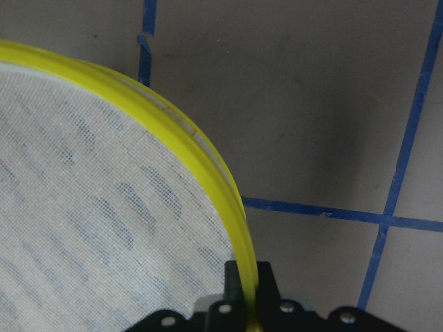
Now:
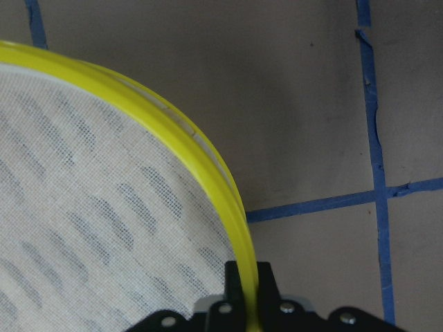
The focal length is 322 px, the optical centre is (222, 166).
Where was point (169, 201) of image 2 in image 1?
moved
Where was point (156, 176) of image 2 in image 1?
moved
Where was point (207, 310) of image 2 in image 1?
on the gripper
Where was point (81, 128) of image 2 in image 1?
moved
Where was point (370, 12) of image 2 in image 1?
[154, 23]
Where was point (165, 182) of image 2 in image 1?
moved
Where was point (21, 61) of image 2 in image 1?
moved
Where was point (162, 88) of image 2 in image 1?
out of view
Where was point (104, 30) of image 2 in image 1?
out of view
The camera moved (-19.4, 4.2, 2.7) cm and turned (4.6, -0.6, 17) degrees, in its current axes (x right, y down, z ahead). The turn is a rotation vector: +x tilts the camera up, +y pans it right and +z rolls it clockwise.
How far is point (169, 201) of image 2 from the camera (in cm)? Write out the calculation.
Match in image 1: it moved, so can't triangulate
Estimated depth ≈ 15.1 cm
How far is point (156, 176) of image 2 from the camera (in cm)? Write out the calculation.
Match in image 1: it moved, so can't triangulate
Estimated depth ≈ 14.8 cm
